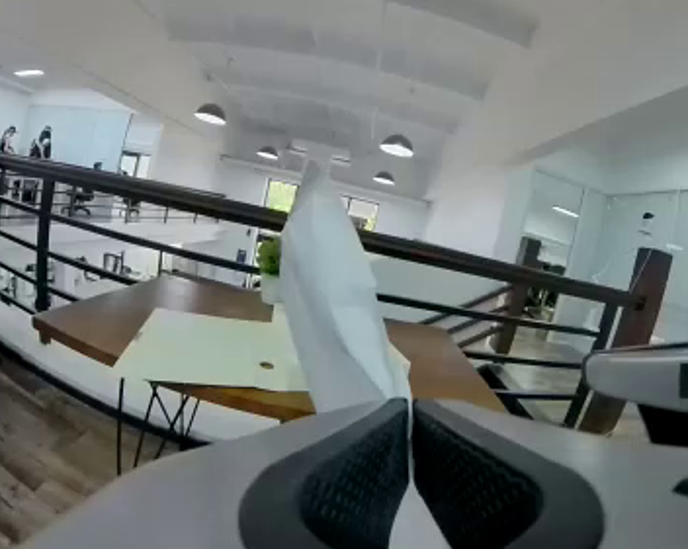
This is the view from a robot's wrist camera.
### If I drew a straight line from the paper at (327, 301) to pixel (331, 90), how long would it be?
5.46 m

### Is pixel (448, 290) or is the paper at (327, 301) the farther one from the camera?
pixel (448, 290)

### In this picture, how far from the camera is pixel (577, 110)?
1.71 m

